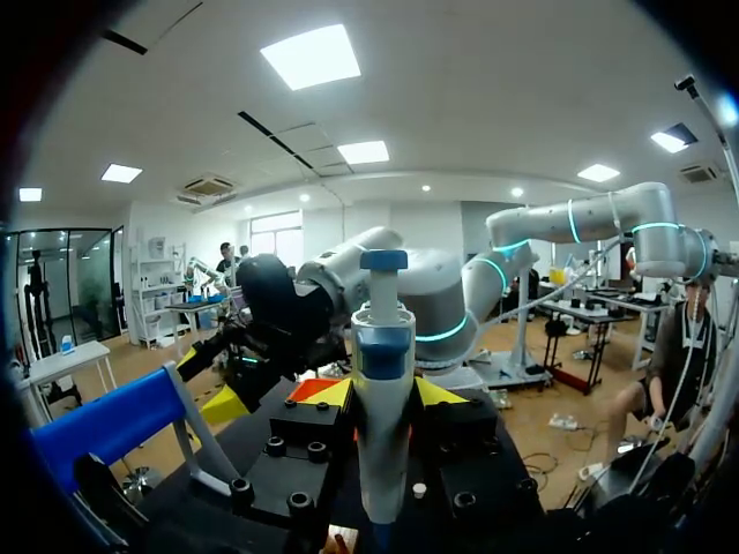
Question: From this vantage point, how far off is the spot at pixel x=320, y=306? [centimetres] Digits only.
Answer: 26.4

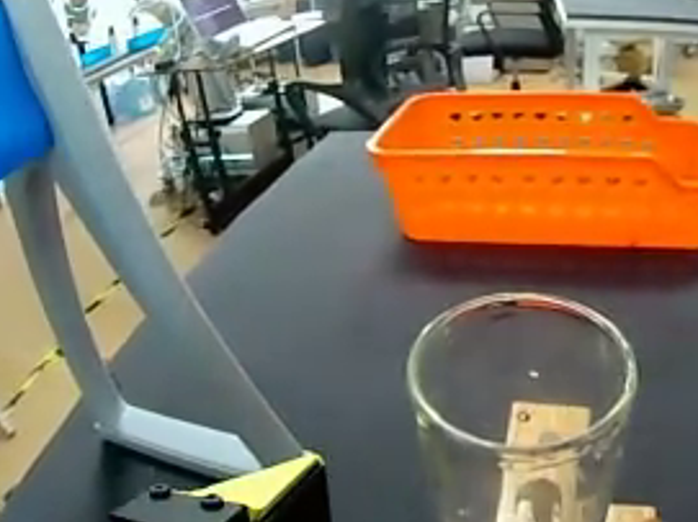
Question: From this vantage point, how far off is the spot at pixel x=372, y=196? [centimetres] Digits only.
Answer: 55.3

